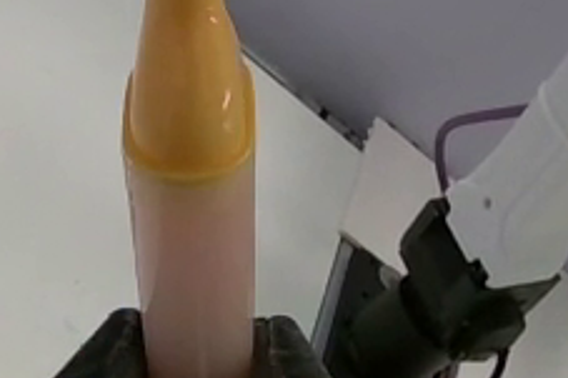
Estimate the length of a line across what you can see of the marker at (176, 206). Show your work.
Real span ≈ 1.4 cm
Opposite edges: (131, 206), (253, 206)
Span in pixels = 253 - 131 = 122 px
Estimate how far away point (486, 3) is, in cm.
81.5
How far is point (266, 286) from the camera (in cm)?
65.2
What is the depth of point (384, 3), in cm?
83.5
